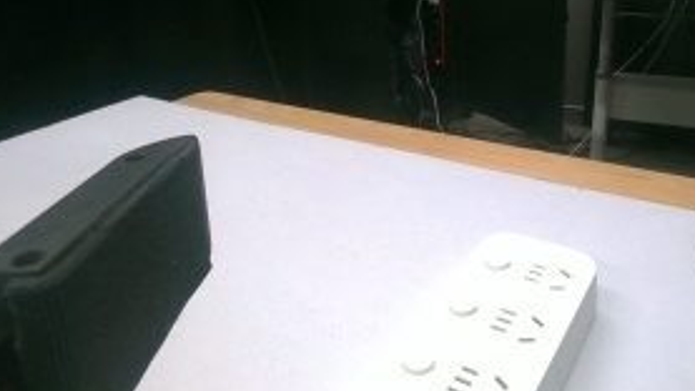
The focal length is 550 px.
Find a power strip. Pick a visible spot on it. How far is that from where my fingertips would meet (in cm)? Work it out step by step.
Where the fingertips would meet: pixel (441, 151), depth ~ 11.2 cm
Power strip: pixel (493, 339), depth ~ 25.5 cm
Forward = object depth - fingertip depth = 25.5 - 11.2 = 14.3 cm
Right of the fingertips ~ 3.6 cm
Down from the fingertips ~ 9.7 cm
Total distance = sqrt(forward**2 + right**2 + down**2) = sqrt(14.3**2 + 3.6**2 + 9.7**2) = 17.7 cm
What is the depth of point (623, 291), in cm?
33.0
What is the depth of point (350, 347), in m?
0.295
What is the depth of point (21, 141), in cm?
61.7
